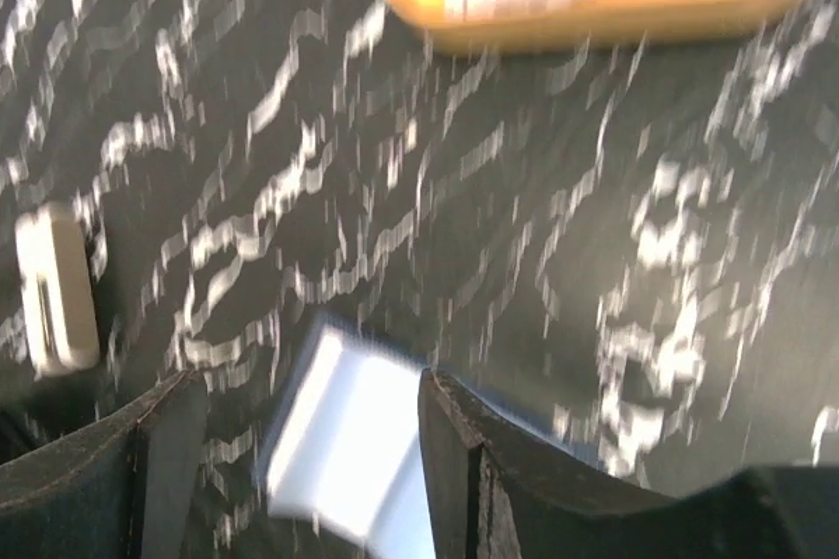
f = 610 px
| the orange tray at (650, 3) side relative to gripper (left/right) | right |
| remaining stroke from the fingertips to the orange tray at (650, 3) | 6.5 inches |
